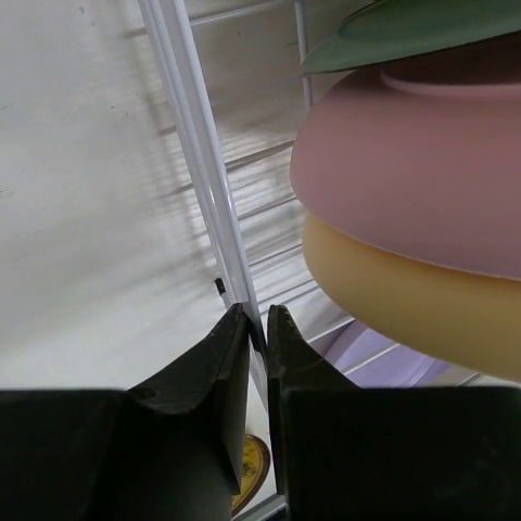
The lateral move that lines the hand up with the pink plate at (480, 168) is 2.1 inches to the right.
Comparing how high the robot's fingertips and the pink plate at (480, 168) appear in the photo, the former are lower.
